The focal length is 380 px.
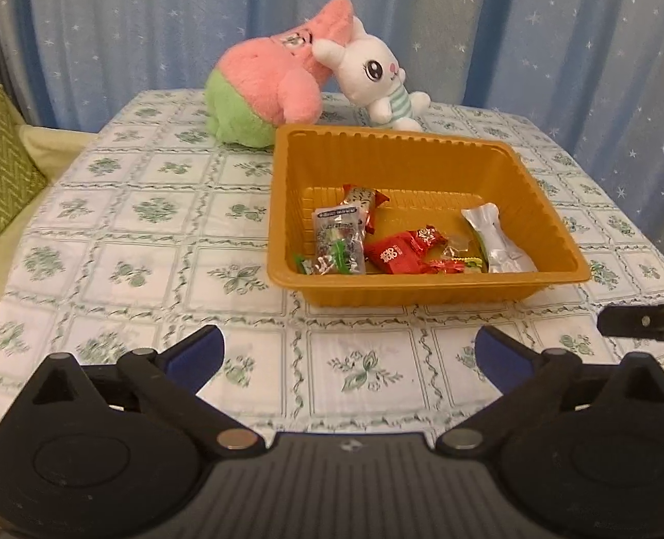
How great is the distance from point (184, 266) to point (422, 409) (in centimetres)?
23.4

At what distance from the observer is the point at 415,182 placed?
428 millimetres

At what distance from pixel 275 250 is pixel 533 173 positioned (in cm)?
45.0

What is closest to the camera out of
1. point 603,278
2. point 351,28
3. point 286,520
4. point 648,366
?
point 286,520

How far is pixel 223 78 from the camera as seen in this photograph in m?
0.422

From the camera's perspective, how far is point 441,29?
0.593 metres

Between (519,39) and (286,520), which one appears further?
(519,39)

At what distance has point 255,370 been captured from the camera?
0.272m

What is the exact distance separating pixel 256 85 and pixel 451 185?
261 millimetres

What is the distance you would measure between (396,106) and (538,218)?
10.15 inches

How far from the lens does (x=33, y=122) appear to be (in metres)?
0.913

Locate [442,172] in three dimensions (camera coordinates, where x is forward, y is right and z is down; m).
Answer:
(0.423, 0.127, -0.111)

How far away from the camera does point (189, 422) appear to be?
0.221 feet

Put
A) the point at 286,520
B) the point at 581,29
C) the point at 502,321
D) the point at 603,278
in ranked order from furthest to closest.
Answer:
the point at 581,29 → the point at 603,278 → the point at 502,321 → the point at 286,520

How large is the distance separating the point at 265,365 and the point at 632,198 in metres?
0.994

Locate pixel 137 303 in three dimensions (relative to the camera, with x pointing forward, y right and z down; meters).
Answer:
(0.297, -0.165, 0.031)

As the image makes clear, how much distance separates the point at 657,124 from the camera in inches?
24.34

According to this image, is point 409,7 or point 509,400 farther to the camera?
point 409,7

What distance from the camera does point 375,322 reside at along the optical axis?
31.3 cm

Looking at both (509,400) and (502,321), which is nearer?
(509,400)

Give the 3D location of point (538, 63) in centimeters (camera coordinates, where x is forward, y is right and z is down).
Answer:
(64.6, 44.1, -43.3)

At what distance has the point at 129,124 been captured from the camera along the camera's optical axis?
0.509 m

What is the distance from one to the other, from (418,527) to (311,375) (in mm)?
235
